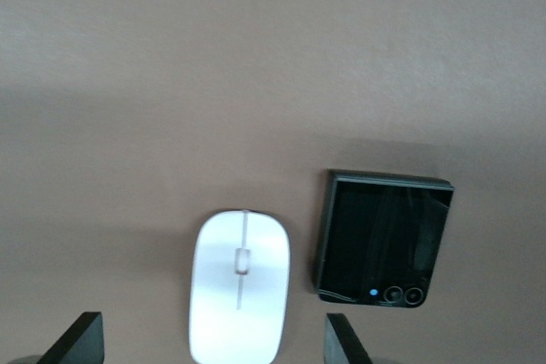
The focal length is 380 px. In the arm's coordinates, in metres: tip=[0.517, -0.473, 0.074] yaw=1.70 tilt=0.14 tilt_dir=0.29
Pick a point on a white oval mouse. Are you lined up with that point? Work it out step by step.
White oval mouse: pixel (239, 275)
Where the gripper would land: (217, 276)
Error right in the image ≈ 0.012 m
Error up in the image ≈ 0.000 m
Image right, in the arm's axes = (cos(yaw), sin(yaw)) = (cos(1.70), sin(1.70)) = (-0.129, 0.992)
Image up, in the arm's axes = (-sin(yaw), cos(yaw)) = (-0.992, -0.129)
Move = error right × image right + error up × image up = 0.012 × (-0.129, 0.992) + 0.000 × (-0.992, -0.129) = (-0.002, 0.012) m
Target = tip + move = (0.517, -0.473) + (-0.002, 0.012) = (0.515, -0.461) m
Length of the move = √((-0.002)² + 0.012²) = 0.012 m
Lined up (within 0.02 m)? 0.012 < 0.02, so yes
